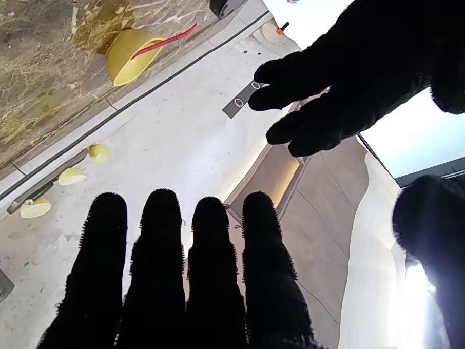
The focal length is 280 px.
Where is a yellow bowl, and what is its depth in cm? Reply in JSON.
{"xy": [133, 40], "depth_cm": 37.1}
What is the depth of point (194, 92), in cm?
74.0
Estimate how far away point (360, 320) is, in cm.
79.7
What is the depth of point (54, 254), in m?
0.473
